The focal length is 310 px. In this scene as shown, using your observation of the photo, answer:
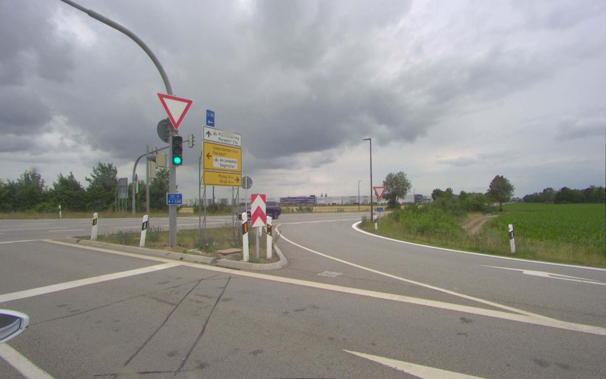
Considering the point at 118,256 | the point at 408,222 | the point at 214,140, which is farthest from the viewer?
the point at 408,222

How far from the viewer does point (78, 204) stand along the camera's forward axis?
127 feet

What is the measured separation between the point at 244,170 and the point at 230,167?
648mm

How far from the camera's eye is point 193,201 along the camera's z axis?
42294 millimetres

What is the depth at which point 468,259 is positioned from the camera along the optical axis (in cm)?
899

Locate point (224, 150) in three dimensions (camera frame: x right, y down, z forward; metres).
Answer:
(-3.34, -1.84, 13.14)

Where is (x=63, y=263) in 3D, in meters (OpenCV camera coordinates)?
(-5.66, 1.54, 7.32)

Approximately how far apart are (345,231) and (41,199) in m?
38.8

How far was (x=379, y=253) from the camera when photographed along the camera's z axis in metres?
9.56

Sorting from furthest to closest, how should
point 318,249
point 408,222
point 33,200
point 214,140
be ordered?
point 33,200 > point 408,222 > point 214,140 > point 318,249

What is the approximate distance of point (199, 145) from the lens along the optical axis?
12.3m

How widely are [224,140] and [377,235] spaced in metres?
9.59

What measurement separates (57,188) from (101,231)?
3181 centimetres

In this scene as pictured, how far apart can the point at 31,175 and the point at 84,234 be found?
34434 millimetres

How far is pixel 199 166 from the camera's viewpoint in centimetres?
1252

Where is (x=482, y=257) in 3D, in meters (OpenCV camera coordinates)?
(5.53, 1.85, 9.60)

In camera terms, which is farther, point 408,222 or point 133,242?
point 408,222

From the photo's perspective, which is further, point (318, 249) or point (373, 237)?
point (373, 237)

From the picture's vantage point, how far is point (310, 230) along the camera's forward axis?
1869cm

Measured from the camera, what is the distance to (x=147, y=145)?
45.2ft

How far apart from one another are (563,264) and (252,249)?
8.65m

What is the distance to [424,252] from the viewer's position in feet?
34.5

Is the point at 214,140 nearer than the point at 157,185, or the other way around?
the point at 214,140
